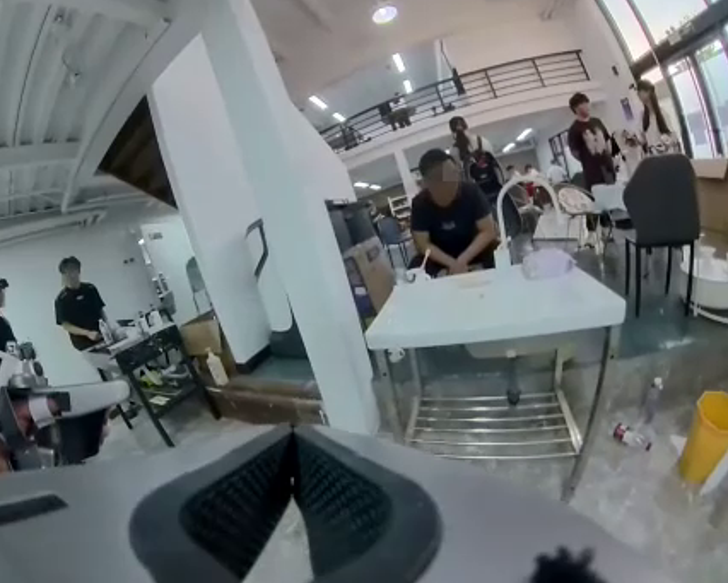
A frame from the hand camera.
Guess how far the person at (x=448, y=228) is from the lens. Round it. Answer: 5 feet
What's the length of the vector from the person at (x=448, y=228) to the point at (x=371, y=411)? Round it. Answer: 4 feet
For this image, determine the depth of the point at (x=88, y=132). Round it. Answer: 4 feet
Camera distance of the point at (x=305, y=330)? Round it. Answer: 4 feet
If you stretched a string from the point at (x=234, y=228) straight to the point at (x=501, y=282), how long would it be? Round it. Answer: 6 feet
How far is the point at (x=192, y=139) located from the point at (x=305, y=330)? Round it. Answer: 5 feet
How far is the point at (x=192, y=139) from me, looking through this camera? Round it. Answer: 5 feet
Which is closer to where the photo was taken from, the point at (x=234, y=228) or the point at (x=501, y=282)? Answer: the point at (x=501, y=282)
